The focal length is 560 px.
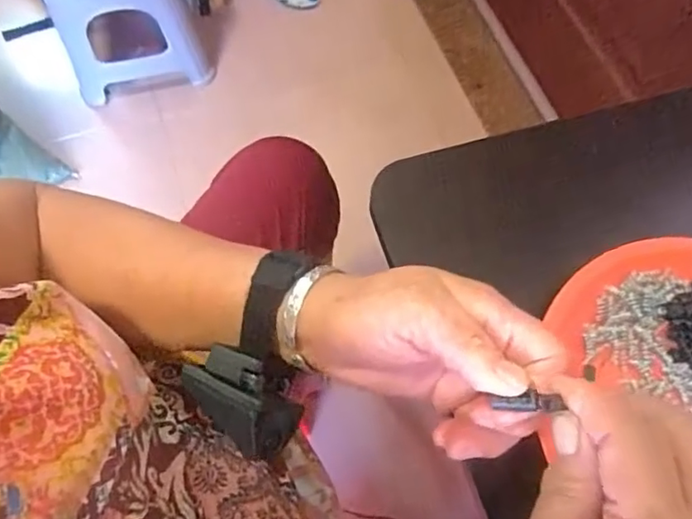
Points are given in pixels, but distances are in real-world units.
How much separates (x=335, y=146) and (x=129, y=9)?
20.59 inches

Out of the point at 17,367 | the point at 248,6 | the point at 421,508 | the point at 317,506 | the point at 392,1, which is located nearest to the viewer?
the point at 17,367

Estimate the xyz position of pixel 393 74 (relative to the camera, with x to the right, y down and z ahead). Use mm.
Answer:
(108, -421, 1271)

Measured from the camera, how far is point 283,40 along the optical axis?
4.775ft

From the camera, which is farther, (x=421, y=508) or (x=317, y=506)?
(x=421, y=508)

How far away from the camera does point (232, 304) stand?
0.936 ft

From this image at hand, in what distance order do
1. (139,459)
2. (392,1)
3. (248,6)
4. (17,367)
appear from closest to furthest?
(17,367)
(139,459)
(392,1)
(248,6)

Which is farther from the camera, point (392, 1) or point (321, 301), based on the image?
point (392, 1)

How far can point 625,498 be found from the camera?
17.5 centimetres

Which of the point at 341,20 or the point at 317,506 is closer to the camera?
the point at 317,506

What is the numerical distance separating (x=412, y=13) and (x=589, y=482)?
129.0cm

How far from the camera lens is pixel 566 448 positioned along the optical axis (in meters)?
0.207

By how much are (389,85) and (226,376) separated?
1.108 metres

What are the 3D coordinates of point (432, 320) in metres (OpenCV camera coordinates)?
(0.036, 0.025, 0.230)

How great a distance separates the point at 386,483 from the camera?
98.0 cm

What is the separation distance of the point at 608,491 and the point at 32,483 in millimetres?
202

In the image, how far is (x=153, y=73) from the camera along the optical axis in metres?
1.285

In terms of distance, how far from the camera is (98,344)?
0.266 meters

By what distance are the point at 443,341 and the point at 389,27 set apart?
1238mm

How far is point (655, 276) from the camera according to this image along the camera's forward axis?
13.19 inches

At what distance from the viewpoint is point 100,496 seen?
221mm

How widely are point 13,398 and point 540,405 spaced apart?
8.06 inches

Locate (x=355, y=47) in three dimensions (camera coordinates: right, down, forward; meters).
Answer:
(0.022, -0.511, 1.343)
